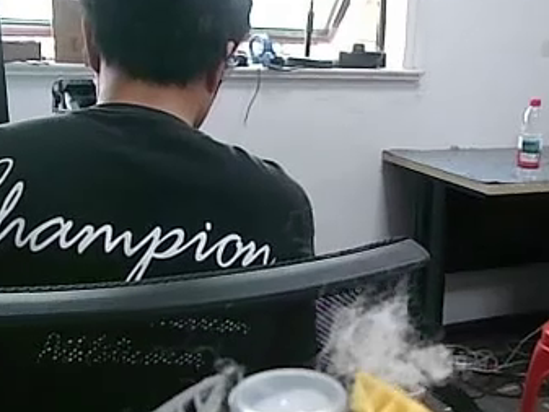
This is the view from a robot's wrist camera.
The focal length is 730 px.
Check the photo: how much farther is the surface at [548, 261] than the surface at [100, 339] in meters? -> It's 2.27 m farther away.
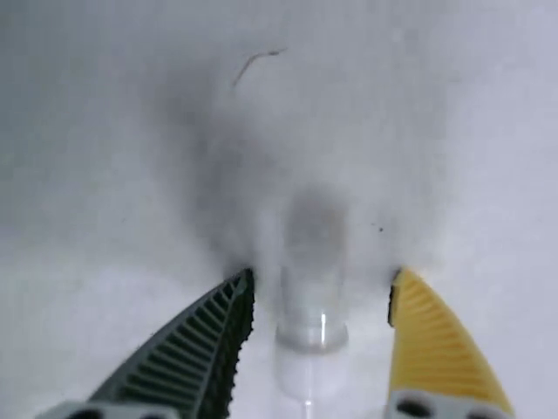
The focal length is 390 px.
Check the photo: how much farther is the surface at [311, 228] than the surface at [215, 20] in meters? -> It's 0.02 m farther away.
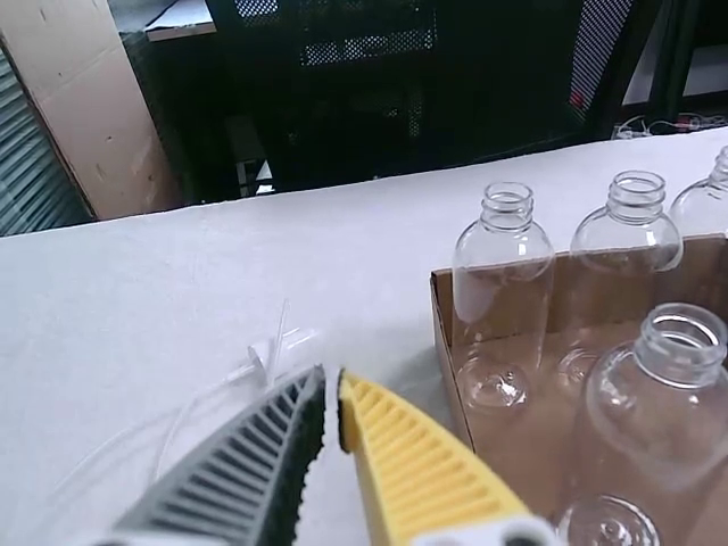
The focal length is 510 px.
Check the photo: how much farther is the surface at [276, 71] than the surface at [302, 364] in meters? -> It's 0.29 m farther away.
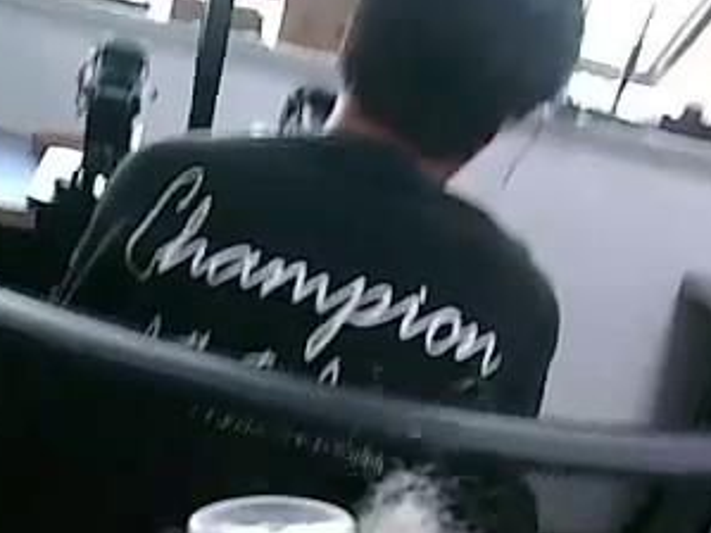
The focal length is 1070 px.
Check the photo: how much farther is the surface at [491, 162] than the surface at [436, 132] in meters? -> It's 1.55 m farther away.
